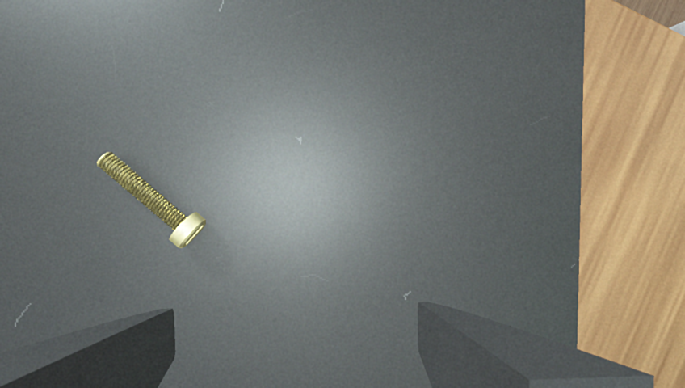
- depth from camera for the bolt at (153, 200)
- 172 millimeters
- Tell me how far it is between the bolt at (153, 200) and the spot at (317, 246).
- 69 millimeters
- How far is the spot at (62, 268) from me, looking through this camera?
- 180 millimeters
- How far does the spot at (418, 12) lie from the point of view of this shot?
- 188 millimeters
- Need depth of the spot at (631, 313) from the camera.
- 196 millimeters
